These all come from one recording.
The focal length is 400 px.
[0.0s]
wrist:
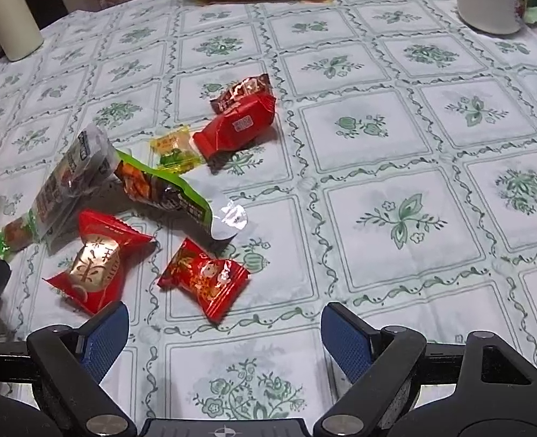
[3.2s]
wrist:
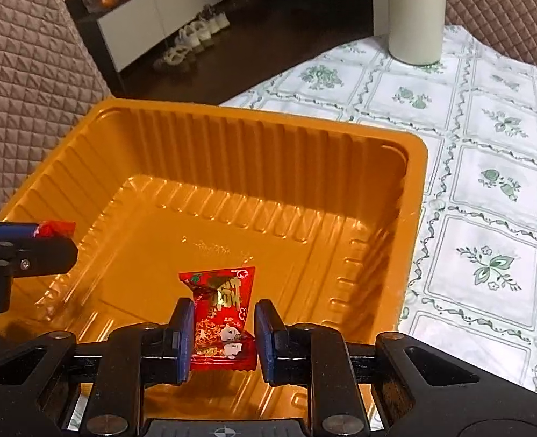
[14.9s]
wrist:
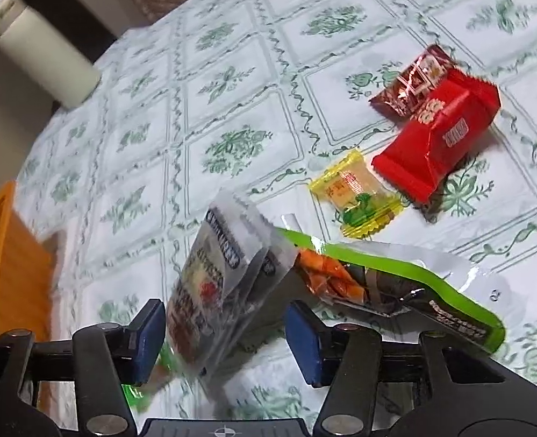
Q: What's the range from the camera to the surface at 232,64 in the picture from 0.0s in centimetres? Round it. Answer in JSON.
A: {"value_cm": 37}
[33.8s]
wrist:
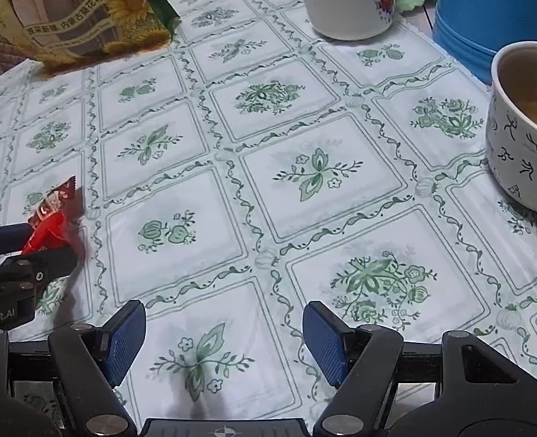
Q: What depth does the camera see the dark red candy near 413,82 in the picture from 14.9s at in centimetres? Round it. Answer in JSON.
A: {"value_cm": 19}
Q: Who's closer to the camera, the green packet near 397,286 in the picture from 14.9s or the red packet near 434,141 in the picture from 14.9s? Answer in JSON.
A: {"value": "green packet"}
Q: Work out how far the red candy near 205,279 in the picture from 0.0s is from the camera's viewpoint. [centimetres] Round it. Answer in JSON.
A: {"value_cm": 21}
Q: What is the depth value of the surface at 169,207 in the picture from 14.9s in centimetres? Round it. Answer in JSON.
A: {"value_cm": 26}
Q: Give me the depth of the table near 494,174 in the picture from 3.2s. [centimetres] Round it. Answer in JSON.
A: {"value_cm": 30}
